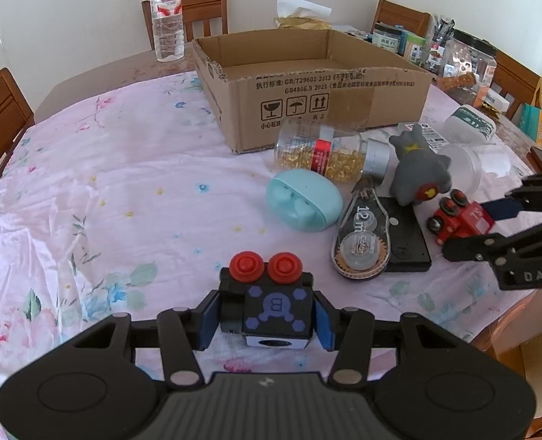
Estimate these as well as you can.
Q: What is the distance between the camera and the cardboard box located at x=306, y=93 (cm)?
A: 22.9 cm.
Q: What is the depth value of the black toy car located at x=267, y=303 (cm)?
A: 13.0 cm.
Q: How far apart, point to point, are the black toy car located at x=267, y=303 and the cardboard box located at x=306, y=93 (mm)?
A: 186 mm.
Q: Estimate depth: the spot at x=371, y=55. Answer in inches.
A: 13.6 in.
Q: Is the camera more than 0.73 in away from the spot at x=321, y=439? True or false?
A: True.
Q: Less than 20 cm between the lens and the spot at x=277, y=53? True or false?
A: False.
